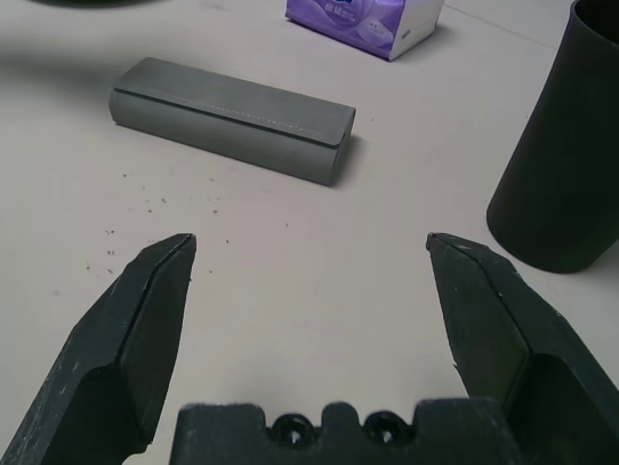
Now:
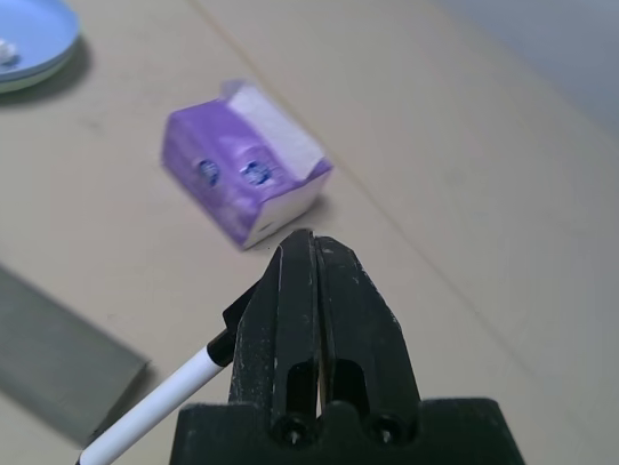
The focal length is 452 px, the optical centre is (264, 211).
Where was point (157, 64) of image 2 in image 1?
out of view
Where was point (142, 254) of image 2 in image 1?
[301, 71]
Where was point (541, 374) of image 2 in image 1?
out of view
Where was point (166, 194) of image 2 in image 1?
[301, 37]
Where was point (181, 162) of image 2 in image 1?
[310, 2]
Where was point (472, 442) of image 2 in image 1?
on the gripper
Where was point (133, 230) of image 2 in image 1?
[285, 59]
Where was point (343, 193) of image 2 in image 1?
[458, 22]
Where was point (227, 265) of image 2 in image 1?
[381, 72]
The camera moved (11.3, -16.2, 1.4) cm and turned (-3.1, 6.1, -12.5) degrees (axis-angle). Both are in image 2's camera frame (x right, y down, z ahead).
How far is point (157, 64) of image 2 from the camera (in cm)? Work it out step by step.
Match in image 1: out of view, so can't triangulate
Depth ≈ 51.2 cm
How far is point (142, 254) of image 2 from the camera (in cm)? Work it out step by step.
Match in image 1: (301, 71)
Lens distortion: small
With the camera's turn undone = (301, 71) rotated by (3.1, -6.1, 12.5) degrees = (286, 51)
Parallax in y = 51 - 254 = -203 px
Pixels from centre = 51 - 211 = -160 px
Depth = (focal length · move down - pixels from centre · move ahead) / parallax = (452 · (-16.2) - (-160) · 1.4) / (-203) = (-7322.4 - (-224)) / (-203) = -7098.4 / (-203) = 35.0 cm
